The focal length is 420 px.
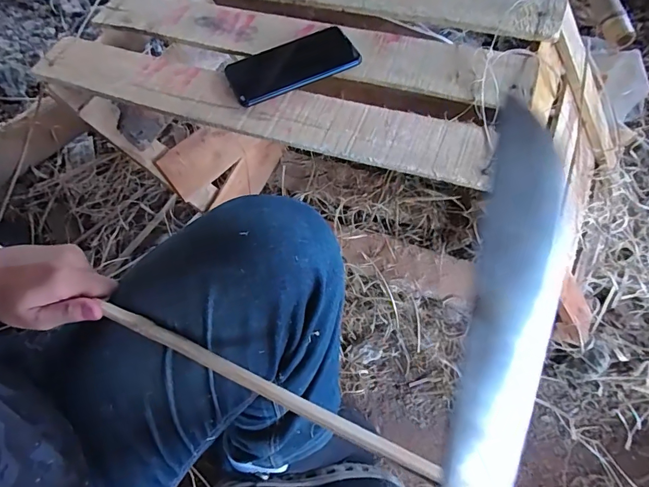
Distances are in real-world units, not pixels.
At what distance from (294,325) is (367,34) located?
15.75 inches

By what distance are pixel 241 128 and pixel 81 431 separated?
0.337m

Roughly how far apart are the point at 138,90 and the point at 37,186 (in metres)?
0.453

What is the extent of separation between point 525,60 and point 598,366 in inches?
17.77

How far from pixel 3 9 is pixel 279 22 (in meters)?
1.045

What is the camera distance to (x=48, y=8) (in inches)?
42.57

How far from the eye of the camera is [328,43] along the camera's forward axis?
52.3cm

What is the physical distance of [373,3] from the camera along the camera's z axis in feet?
1.804

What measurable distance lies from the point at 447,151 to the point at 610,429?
53.0 cm

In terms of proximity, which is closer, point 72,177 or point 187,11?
point 187,11

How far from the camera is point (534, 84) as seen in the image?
481 mm

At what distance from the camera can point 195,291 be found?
298 millimetres

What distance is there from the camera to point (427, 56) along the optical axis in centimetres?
50.2

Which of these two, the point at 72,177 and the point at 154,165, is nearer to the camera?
the point at 154,165

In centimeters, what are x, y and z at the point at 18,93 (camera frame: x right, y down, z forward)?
(-70.4, -34.6, 92.0)

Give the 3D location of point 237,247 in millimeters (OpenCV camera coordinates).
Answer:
(-60, 3, 284)

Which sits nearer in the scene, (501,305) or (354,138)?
(501,305)

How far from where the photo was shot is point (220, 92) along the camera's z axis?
0.501 m

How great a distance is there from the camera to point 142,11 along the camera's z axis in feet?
1.916

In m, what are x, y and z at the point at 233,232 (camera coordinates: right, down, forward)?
(-0.064, -0.007, 0.289)

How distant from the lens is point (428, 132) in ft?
1.482

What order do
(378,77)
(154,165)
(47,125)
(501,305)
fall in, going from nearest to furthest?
(501,305) → (378,77) → (154,165) → (47,125)

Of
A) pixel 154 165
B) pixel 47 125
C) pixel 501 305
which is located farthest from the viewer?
pixel 47 125
